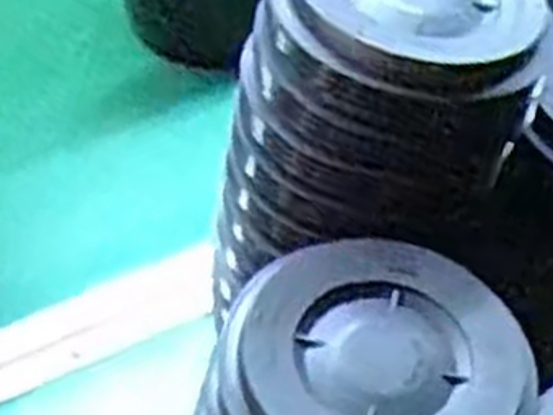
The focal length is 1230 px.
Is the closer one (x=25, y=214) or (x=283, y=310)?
(x=283, y=310)

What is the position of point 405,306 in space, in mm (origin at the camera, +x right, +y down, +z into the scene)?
(52, 40, 489)

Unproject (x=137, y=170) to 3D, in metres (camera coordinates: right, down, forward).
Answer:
(-0.090, -0.024, 0.807)

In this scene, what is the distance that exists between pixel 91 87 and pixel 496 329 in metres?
0.410

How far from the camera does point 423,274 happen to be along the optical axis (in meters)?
0.501

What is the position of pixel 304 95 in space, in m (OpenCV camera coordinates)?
(0.012, -0.048, 0.527)

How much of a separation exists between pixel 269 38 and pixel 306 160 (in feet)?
0.188

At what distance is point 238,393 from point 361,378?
0.155ft

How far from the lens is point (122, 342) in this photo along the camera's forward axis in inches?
26.41

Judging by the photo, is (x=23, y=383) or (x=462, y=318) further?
(x=23, y=383)

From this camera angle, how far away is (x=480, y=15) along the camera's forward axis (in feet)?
1.713

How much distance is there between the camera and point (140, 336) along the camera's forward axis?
26.50 inches

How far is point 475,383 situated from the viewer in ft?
1.525

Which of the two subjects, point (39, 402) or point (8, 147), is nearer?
point (39, 402)

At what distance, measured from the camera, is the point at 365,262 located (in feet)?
1.651

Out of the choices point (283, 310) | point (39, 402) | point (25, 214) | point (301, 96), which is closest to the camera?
point (283, 310)

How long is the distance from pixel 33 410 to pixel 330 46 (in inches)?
10.73

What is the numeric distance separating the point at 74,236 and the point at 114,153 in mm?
66

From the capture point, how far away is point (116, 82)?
0.818m

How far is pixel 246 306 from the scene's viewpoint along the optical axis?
0.479 m

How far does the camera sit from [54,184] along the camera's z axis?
783 millimetres

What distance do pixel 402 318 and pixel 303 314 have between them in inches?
1.57

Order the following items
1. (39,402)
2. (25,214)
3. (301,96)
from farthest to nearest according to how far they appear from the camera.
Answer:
1. (25,214)
2. (39,402)
3. (301,96)
